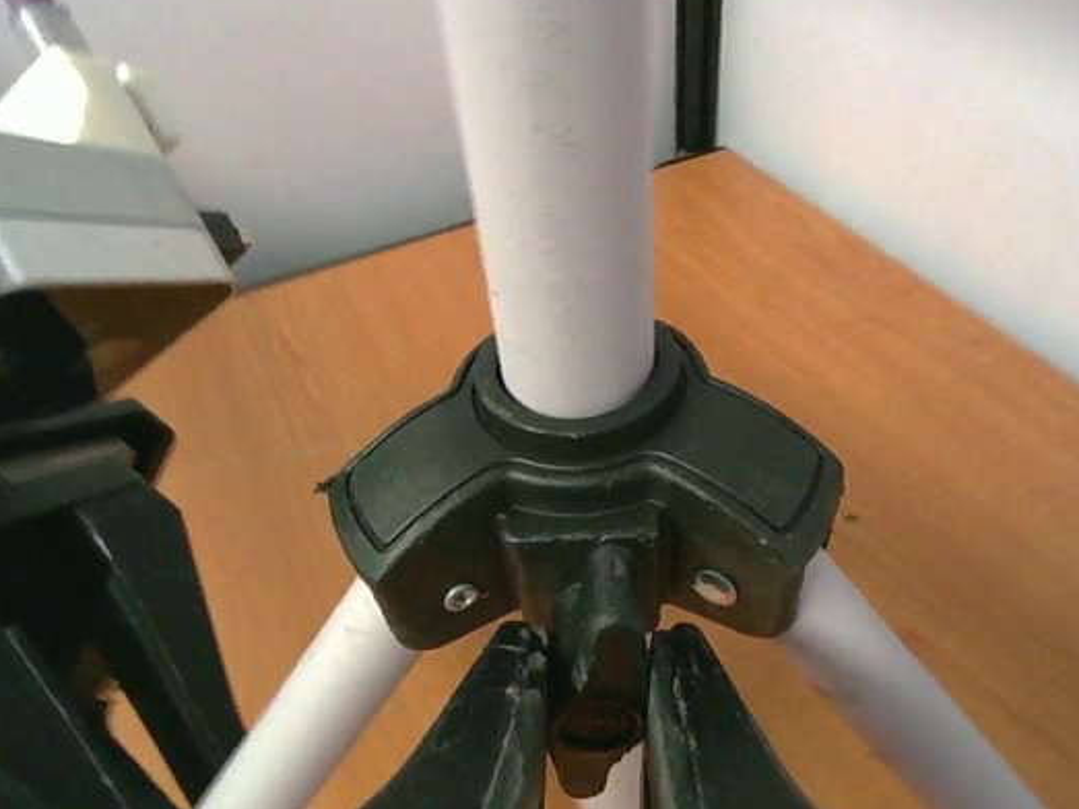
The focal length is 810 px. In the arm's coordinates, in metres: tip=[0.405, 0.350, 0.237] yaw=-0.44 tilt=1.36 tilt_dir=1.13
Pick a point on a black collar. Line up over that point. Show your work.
Black collar: pixel (589, 488)
Spot straight below the gripper: (599, 655)
Gap right in the picture ≈ -0.002 m
Gap up in the picture ≈ 0.010 m
Picture right, in the arm's axes = (cos(yaw), sin(yaw)) = (cos(-0.44), sin(-0.44)) = (0.905, -0.426)
Picture up, in the arm's axes = (-sin(yaw), cos(yaw)) = (0.426, 0.905)
Move = gap right * picture right + gap up * picture up = -0.002 * (0.905, -0.426) + 0.010 * (0.426, 0.905) = (0.002, 0.010) m
New position = tip + move = (0.405, 0.350) + (0.002, 0.010) = (0.407, 0.360) m
Length of the move = sqrt(0.002^2 + 0.010^2) = 0.010 m
Lined up before the move (within 0.02 m)? 0.010 < 0.02, so yes
